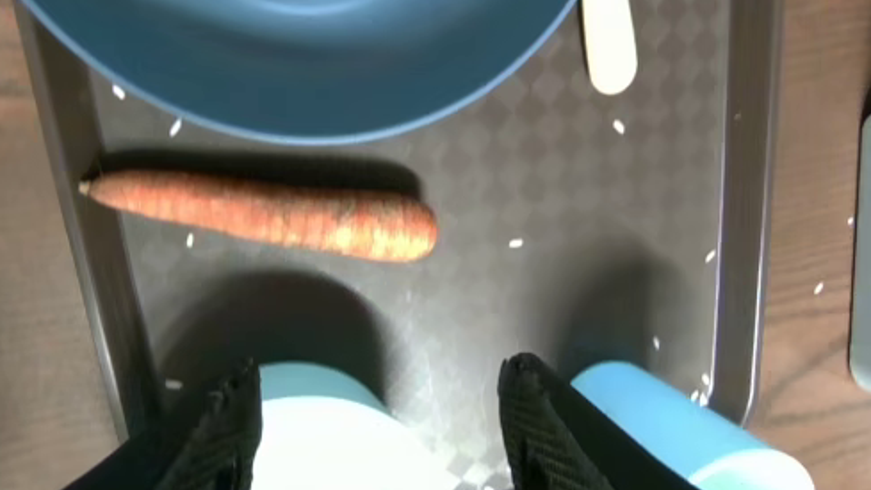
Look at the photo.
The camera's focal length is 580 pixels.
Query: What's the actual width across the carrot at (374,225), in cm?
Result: About 2.0 cm.
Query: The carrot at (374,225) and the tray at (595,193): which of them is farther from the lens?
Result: The tray is further.
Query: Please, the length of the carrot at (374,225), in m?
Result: 0.128 m, roughly.
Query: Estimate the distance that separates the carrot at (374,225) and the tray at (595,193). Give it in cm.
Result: Around 11.2 cm, point to point.
